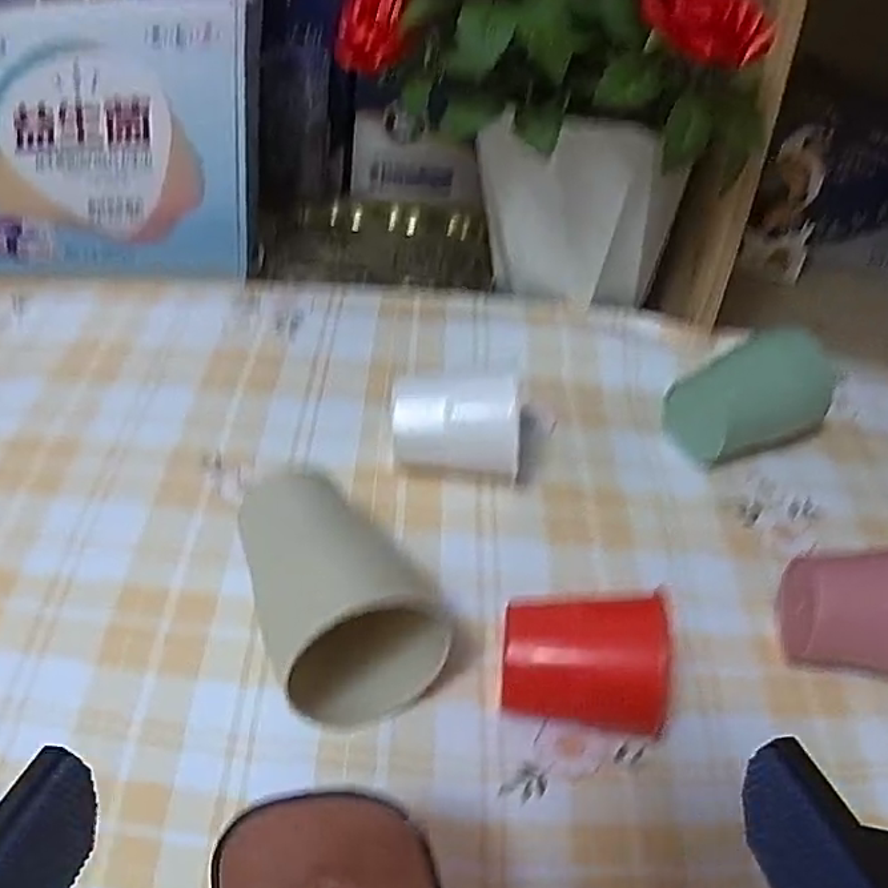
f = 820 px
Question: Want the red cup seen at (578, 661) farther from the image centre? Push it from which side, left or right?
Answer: left

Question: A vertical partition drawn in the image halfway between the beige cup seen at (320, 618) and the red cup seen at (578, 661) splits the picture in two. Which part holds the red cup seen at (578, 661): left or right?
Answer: right

